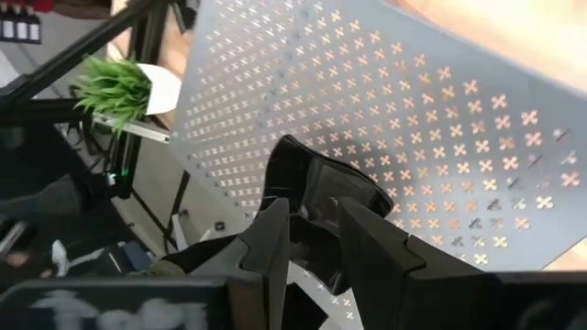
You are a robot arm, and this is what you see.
[INFO] 3D dist pixel (314, 16) to pixel (509, 263): 19.7 cm.
[INFO] deeper of pixel (236, 40) and pixel (293, 21): Pixel (236, 40).
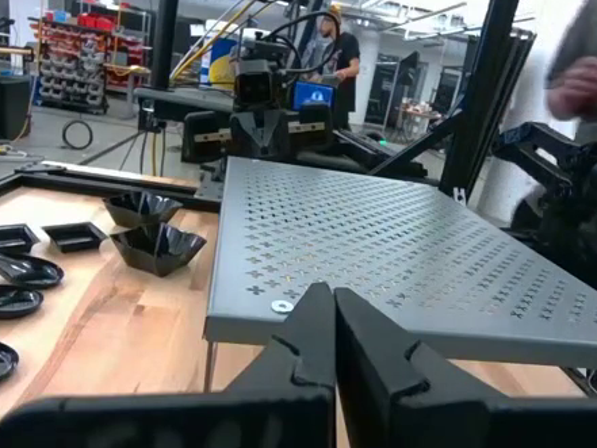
[INFO] 3D dist pixel (429, 23) to pixel (500, 64): 336.9 cm.
[INFO] deeper of pixel (84, 23) and pixel (195, 207): Pixel (84, 23).
